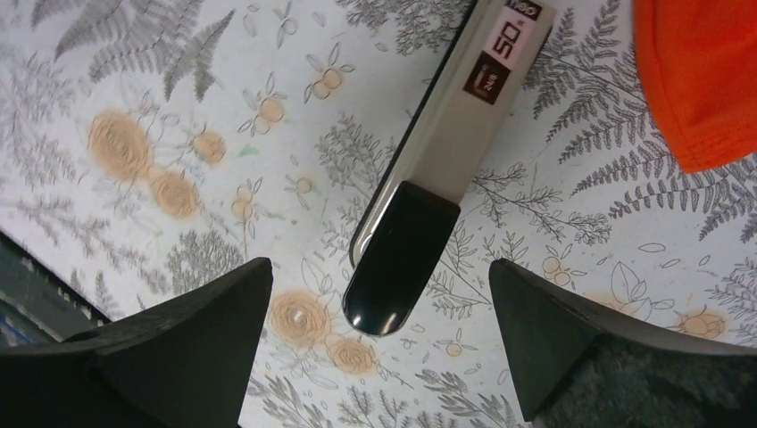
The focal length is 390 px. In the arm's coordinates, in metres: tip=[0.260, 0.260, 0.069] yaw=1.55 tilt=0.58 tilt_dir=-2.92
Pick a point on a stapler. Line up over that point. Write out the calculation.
Stapler: at (408, 220)
Spot straight below the gripper: (380, 265)
Gap right in the image: about 0.010 m
Gap up in the image: about 0.018 m
Image right, in the arm's axes = (cos(yaw), sin(yaw)) = (cos(1.55), sin(1.55)) = (0.021, 1.000)
Image up, in the arm's axes = (-sin(yaw), cos(yaw)) = (-1.000, 0.021)
Move = gap right * image right + gap up * image up = 0.010 * (0.021, 1.000) + 0.018 * (-1.000, 0.021) = (-0.018, 0.010) m
Target = tip + move = (0.260, 0.260) + (-0.018, 0.010) = (0.242, 0.270) m
Distance to move = sqrt((-0.018)^2 + 0.010^2) = 0.021 m
Already lined up (within 0.02 m)? 0.021 >= 0.02, so no
